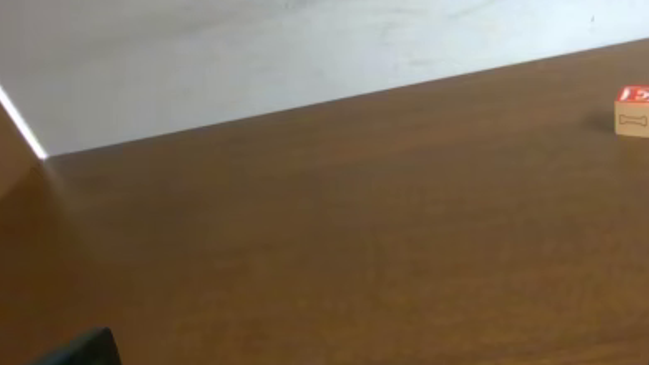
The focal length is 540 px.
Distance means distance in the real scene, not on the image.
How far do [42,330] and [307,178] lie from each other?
0.773 ft

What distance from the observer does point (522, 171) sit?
40.8 centimetres

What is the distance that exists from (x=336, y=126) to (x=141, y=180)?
0.22 metres

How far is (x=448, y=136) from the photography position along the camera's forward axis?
48.8 centimetres

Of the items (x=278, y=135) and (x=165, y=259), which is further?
(x=278, y=135)

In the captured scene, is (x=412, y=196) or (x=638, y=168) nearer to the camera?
(x=638, y=168)

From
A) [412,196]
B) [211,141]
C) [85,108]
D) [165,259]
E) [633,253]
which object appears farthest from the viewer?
[85,108]

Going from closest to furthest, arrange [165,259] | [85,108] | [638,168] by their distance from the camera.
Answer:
1. [638,168]
2. [165,259]
3. [85,108]

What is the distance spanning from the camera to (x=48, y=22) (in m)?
0.65

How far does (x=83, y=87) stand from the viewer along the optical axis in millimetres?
692

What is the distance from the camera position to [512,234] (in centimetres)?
35.2

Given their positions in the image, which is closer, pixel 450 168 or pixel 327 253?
pixel 327 253

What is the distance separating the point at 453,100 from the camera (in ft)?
1.80

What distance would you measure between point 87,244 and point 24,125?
1.002ft

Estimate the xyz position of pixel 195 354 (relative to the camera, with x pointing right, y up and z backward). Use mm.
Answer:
(-80, -108, -356)

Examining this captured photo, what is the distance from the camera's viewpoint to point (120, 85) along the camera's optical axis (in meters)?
0.68

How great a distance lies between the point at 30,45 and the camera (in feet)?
2.20

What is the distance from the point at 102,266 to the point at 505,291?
338mm

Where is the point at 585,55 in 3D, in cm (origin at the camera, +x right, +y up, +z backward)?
(27.9, 13.6, -54.4)

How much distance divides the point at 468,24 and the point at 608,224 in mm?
311

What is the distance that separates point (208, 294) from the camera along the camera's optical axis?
1.327 ft

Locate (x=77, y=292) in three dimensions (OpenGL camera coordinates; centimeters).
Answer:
(-19.6, -8.8, -46.0)

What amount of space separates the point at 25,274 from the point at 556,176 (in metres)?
0.46
